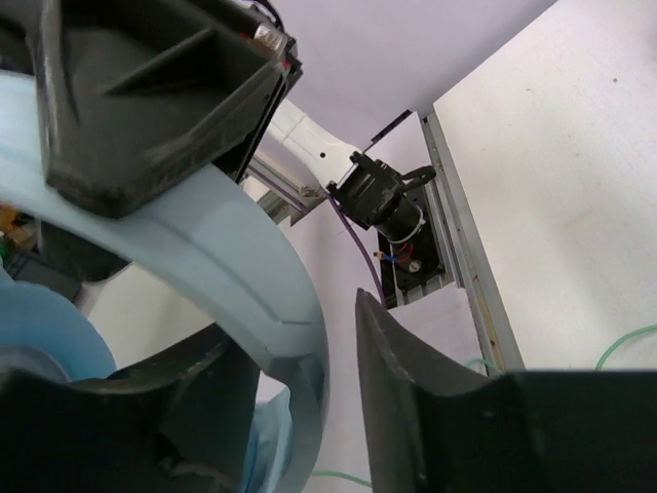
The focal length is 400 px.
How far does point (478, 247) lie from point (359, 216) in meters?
0.151

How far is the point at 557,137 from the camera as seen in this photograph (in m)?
0.482

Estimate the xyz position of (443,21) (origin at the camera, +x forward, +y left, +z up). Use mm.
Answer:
(672, -194, 391)

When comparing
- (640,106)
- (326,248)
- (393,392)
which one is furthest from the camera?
(326,248)

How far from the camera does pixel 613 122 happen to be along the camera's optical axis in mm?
433

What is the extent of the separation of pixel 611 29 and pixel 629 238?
321 millimetres

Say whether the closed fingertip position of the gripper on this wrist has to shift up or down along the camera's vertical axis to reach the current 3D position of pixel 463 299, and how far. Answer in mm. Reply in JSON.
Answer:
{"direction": "down", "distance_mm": 37}

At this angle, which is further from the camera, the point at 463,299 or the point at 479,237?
the point at 479,237

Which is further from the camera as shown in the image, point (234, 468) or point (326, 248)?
point (326, 248)

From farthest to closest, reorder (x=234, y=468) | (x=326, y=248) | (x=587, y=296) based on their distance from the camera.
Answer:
(x=326, y=248) → (x=587, y=296) → (x=234, y=468)

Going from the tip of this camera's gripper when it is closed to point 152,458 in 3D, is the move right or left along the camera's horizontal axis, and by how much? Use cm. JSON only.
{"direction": "left", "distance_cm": 1.8}

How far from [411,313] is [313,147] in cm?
24.2

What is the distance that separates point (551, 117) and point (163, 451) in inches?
22.74

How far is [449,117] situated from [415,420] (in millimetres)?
704

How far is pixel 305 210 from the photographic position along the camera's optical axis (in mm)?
916

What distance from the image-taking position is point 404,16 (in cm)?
66.8

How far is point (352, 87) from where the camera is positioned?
758mm

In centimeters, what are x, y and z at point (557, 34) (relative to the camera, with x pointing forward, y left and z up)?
(57.8, -33.4, 31.8)

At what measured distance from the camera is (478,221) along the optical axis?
50.8cm

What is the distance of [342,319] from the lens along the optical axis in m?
0.617

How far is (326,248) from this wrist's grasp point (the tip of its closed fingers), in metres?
0.617

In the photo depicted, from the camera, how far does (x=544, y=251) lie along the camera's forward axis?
416 millimetres

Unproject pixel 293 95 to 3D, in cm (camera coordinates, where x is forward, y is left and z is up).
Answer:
(77.0, 6.9, 30.3)

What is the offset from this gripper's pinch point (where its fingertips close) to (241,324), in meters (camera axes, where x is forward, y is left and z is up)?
(-0.066, 0.012, 0.002)

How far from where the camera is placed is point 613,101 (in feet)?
1.469

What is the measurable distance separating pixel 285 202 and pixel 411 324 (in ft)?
1.975
